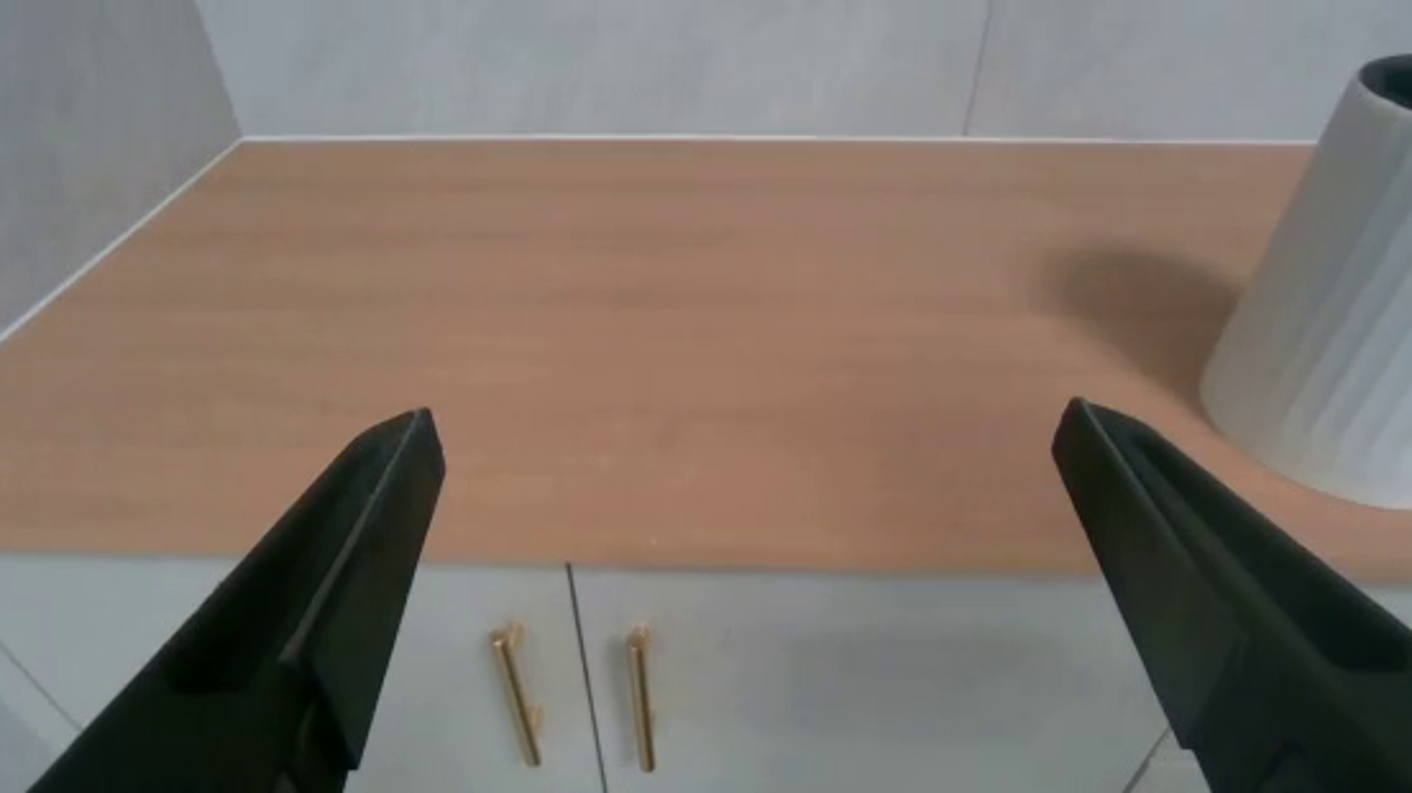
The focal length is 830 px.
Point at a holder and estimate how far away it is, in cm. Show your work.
Pixel: (1385, 282)
Edge pixels: (1357, 72), (1357, 502)
Apparent span = 502 - 72 = 430 px
Actual span ≈ 23.0 cm
Depth = focal length × actual span / apparent span = 830 × 23.0 / 430 = 44.4 cm
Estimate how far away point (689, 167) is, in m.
0.848
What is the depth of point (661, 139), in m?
0.908
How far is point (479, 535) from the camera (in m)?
0.441
